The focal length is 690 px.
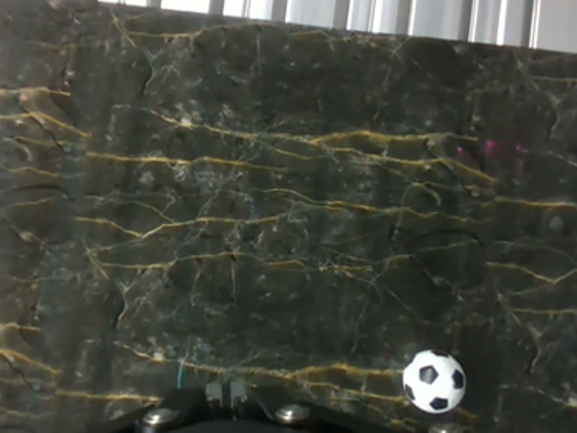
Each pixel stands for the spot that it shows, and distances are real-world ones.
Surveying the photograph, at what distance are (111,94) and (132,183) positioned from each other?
58 millimetres

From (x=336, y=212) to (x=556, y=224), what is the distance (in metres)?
0.14

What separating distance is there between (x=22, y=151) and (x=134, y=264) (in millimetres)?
100

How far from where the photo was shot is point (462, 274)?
17.53 inches

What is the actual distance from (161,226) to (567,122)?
265 millimetres

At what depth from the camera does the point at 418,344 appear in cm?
44.1

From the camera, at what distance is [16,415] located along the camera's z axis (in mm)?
416

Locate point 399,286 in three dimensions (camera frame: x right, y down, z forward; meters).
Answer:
(0.069, 0.044, 0.442)

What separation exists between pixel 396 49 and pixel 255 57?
0.296ft

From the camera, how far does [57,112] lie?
426 millimetres

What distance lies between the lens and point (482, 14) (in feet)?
1.50

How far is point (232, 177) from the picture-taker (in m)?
0.43

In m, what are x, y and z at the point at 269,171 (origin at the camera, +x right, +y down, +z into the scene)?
(-0.012, -0.029, 0.437)

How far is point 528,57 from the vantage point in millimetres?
454

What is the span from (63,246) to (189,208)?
8.2 centimetres

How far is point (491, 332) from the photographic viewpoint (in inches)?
17.52

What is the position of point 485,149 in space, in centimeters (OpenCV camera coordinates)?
(12.4, -4.2, 45.0)

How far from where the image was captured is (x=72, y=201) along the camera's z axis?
0.42 metres
